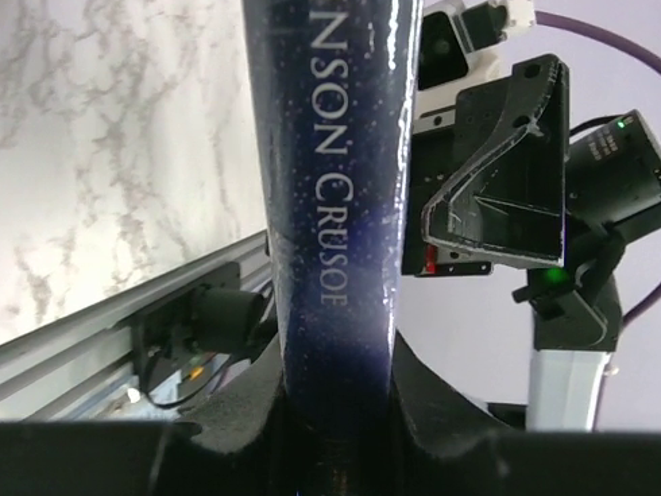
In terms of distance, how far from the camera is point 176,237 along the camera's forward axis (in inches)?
18.71

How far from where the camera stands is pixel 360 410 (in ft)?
0.274

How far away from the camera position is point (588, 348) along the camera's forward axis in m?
0.374

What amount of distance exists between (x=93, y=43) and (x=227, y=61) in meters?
0.206

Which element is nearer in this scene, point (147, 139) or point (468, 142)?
point (468, 142)

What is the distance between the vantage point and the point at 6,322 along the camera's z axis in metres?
0.299

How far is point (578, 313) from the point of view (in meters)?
0.346

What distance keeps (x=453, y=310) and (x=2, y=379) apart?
600 mm

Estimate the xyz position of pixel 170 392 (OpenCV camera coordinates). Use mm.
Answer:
(-144, 131, 477)

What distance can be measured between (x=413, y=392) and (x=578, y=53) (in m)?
0.697

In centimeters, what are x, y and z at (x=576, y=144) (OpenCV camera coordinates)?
(14.9, -6.2, 31.6)

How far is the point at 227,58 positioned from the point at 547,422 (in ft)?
1.507

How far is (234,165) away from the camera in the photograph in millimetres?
584

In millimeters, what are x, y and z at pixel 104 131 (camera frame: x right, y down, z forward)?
(-155, -80, 367)

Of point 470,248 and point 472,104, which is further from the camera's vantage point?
point 472,104

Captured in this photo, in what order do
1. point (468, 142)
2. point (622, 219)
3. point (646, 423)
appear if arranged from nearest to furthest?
point (468, 142) → point (622, 219) → point (646, 423)

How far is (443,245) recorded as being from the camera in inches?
7.94

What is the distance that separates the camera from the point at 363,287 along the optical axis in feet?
0.230

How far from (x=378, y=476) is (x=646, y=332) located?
2.497 ft

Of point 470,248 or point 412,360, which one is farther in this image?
point 470,248

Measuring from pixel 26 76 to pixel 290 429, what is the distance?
29.1 centimetres

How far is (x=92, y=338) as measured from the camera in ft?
1.228

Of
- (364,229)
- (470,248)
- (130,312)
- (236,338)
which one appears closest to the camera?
(364,229)
